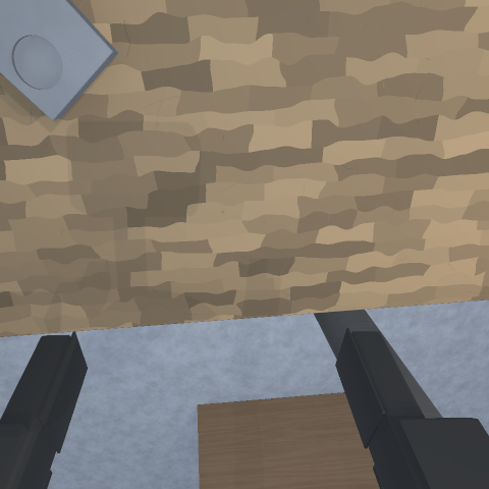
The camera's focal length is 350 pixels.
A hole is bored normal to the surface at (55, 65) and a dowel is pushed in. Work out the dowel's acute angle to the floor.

~89°

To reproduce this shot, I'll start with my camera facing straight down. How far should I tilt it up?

~28°

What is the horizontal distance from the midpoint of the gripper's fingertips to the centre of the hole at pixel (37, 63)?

~14 centimeters

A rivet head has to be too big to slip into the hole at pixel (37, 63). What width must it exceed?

~3 centimeters

